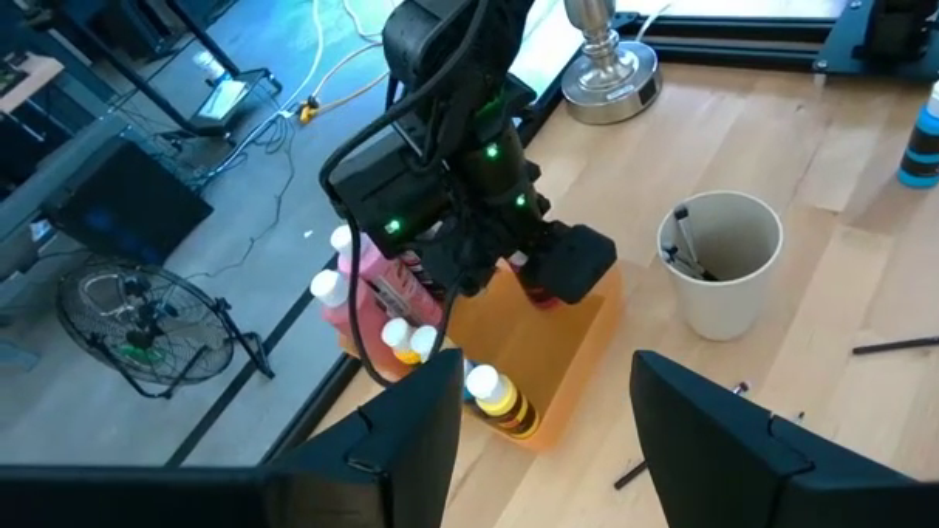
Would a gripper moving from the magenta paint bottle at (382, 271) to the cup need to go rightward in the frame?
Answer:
yes
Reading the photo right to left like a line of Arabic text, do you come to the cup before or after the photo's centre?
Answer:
before
